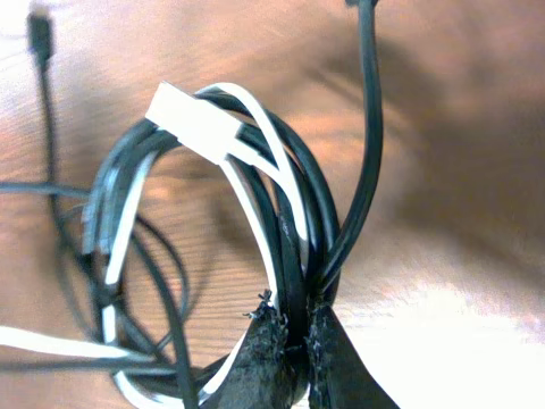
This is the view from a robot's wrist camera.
Q1. Depth reading at the spot at pixel 43,30? No need to be exact.
A1. It's about 39 centimeters away.

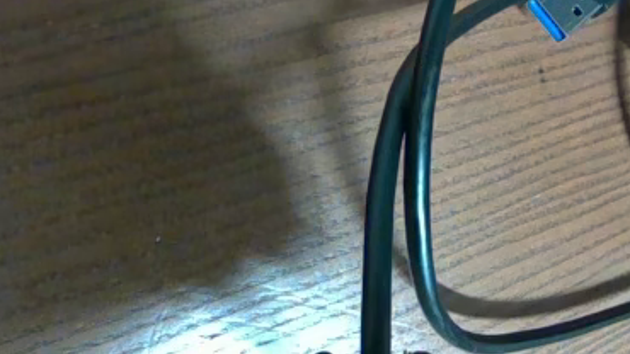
Q2. Depth reading at the spot at pixel 290,310? No need to be exact.
A2. It's about 12 centimeters away.

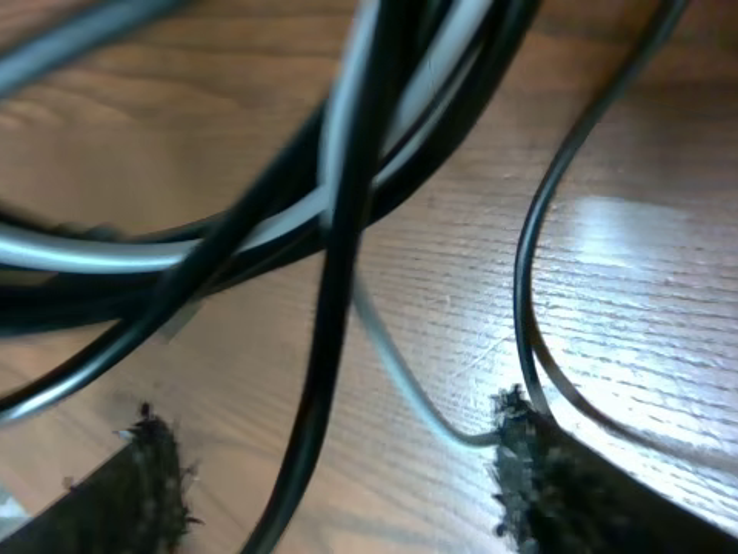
Q3. Depth reading at the spot at pixel 111,477? No need to be exact.
A3. It's about 7 centimeters away.

